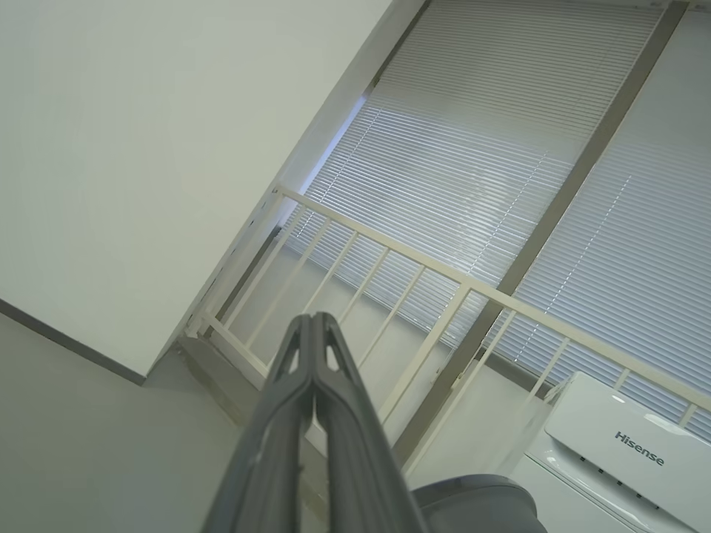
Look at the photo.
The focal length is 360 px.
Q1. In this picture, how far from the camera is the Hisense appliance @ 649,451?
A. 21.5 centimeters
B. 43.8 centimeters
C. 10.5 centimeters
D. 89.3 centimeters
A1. B

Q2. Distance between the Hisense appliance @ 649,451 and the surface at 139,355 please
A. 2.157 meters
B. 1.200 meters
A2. B

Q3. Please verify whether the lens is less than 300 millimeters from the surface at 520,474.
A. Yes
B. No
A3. B

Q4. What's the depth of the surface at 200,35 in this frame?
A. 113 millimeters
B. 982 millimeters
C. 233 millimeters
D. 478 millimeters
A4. B

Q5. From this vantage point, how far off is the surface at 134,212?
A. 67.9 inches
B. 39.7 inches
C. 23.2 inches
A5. B

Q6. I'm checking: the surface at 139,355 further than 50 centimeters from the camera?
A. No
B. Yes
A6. B

